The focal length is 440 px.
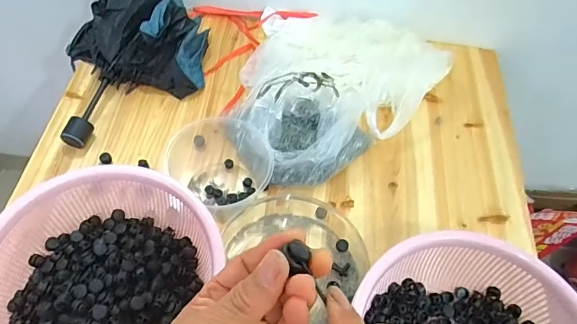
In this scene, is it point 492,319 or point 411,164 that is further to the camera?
point 411,164

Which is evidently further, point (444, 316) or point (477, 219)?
point (477, 219)

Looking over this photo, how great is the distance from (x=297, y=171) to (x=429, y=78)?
0.921ft

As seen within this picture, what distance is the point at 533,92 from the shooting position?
159.0 centimetres

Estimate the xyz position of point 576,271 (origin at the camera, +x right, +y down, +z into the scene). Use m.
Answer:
(0.943, 0.361, 1.469)

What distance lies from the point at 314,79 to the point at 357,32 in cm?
15.4

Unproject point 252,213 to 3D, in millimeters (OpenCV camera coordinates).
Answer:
(-53, 76, 648)

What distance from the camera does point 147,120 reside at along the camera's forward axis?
2.397 feet

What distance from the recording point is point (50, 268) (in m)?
0.55

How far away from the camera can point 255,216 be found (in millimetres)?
646

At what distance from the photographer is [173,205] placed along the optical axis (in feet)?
2.11

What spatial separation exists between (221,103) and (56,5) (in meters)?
0.95

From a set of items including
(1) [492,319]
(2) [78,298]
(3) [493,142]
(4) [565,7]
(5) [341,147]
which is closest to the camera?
(2) [78,298]

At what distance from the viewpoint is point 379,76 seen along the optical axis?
28.33 inches

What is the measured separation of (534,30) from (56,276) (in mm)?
1638

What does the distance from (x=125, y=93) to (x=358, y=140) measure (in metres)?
0.40

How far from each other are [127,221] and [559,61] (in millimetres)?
1504

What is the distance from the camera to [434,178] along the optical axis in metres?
0.71

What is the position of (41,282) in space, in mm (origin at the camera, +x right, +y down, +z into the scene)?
(-306, 149, 537)

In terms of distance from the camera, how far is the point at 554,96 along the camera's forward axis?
1.53 meters

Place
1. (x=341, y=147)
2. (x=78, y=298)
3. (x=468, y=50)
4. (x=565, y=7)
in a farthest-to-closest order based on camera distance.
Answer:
(x=565, y=7)
(x=468, y=50)
(x=341, y=147)
(x=78, y=298)

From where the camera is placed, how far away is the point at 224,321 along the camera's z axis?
0.22 metres

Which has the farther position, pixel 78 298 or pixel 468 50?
pixel 468 50
